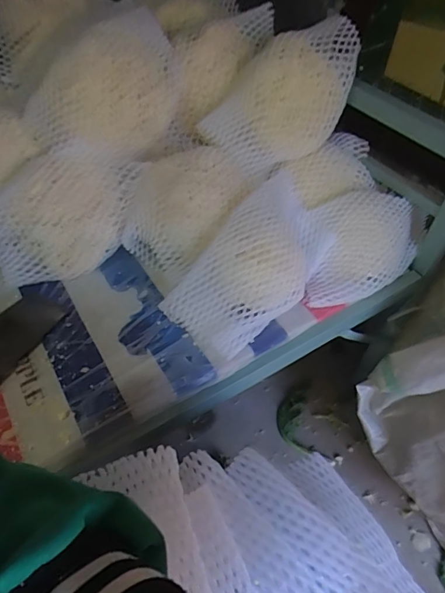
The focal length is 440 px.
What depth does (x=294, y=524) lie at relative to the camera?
39.5 centimetres

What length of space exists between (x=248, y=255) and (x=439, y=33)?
80.9 cm

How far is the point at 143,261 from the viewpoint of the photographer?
0.684 m

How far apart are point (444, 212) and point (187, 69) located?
0.438 m

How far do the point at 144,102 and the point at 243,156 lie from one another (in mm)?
164

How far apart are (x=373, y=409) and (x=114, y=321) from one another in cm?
44.1

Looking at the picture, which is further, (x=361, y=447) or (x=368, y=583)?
(x=361, y=447)

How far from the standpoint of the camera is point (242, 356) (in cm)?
59.1

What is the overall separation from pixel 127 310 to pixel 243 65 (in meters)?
0.420

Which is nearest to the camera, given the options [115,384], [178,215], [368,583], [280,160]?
[368,583]

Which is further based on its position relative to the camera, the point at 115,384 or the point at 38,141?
the point at 38,141

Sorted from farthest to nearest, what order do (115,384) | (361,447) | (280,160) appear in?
(361,447)
(280,160)
(115,384)

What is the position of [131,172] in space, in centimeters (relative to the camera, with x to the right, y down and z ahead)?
(-13.3, -18.0, 64.0)

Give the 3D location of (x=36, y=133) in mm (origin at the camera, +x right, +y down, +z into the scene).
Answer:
(-269, -236, 638)

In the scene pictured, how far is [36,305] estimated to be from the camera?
2.061 ft

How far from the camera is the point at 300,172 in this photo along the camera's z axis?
70.0 cm

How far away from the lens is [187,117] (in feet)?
2.312

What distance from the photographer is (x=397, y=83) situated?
1130 mm

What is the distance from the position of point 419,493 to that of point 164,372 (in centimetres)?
44.3

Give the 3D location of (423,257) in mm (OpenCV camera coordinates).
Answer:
(318, -62, 699)

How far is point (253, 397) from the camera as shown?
3.269ft

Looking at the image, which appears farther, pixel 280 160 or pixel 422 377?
pixel 280 160

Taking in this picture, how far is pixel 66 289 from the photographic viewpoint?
2.146ft
